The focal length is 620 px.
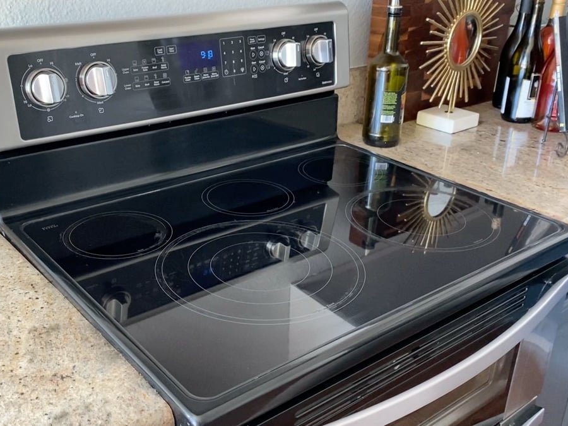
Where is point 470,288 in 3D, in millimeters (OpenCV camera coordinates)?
(230, 93, 773)

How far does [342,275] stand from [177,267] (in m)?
0.21

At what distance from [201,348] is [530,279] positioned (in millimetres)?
506

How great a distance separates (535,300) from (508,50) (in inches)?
32.2

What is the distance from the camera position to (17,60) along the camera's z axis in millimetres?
814

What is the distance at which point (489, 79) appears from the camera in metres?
1.59

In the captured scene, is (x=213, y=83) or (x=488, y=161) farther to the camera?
(x=488, y=161)

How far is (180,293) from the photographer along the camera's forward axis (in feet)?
2.40

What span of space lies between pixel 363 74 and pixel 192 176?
514 millimetres

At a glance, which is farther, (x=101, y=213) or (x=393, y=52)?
(x=393, y=52)

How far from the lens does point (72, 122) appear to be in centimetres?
88

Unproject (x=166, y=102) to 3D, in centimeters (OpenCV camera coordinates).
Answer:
(-19, -17, 97)

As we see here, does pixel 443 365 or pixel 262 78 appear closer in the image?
pixel 443 365

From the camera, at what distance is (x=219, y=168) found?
111 cm

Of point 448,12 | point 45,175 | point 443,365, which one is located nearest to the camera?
point 443,365

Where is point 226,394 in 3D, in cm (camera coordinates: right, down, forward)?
(-5, 17, 57)

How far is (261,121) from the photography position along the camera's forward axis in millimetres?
1123

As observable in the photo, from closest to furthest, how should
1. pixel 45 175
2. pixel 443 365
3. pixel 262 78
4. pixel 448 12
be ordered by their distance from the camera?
pixel 443 365, pixel 45 175, pixel 262 78, pixel 448 12

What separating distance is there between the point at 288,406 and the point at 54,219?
488 millimetres

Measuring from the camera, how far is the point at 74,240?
850mm

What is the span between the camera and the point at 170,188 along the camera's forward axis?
103 cm

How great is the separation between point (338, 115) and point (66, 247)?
2.38 ft

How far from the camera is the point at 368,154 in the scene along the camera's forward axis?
1221mm
